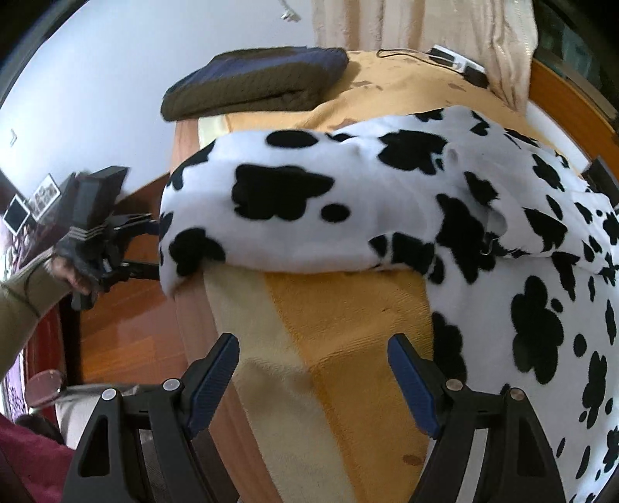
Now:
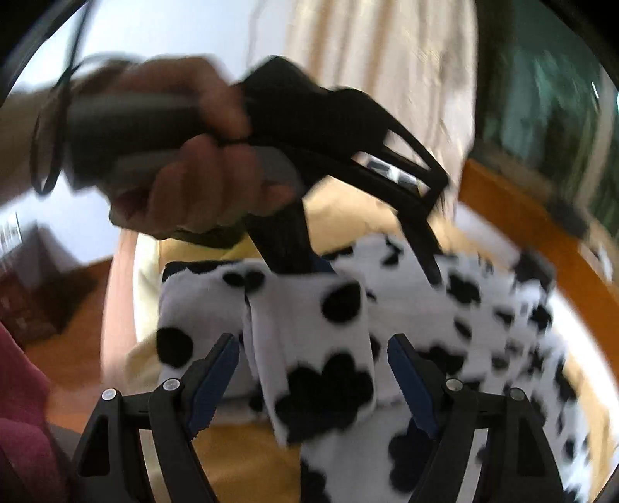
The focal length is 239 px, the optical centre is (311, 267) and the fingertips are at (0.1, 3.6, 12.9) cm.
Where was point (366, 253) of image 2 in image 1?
[455, 120]
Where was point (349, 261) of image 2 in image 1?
[441, 125]
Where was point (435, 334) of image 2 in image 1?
[532, 200]
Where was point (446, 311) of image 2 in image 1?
[537, 183]
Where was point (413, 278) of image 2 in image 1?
[504, 148]
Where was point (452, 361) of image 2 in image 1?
[552, 229]
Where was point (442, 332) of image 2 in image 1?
[538, 200]
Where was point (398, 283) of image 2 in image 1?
[492, 149]
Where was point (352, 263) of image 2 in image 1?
[446, 124]
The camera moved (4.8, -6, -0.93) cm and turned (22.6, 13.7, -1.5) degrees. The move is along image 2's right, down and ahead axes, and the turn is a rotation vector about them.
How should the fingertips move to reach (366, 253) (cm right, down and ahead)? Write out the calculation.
Same point in image 1: (455, 120)
Lens distortion: too large to triangulate
Depth: about 32.0 cm
Right of the camera: about 7.5 cm
Down from the camera: about -2.0 cm
From the fingertips = (right, down, depth) - fingertips = (7.5, -2.0, 32.0) - (0.1, 3.6, 12.9) = (7.4, -5.6, 19.1) cm
Between the fingers? no
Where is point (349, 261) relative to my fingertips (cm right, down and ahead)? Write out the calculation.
Same point in image 1: (441, 125)
Lens distortion: too large to triangulate
Depth: about 30.8 cm
Right of the camera = (x - centre x) * depth / focal length = (349 - 311) * 30.8 / 239 = 4.9 cm
Down from the camera = (y - centre y) * depth / focal length = (261 - 267) * 30.8 / 239 = -0.8 cm
From the fingertips = (right, down, depth) - fingertips = (4.9, -0.8, 30.8) - (0.1, 3.6, 12.9) = (4.8, -4.4, 17.9) cm
Between the fingers? no
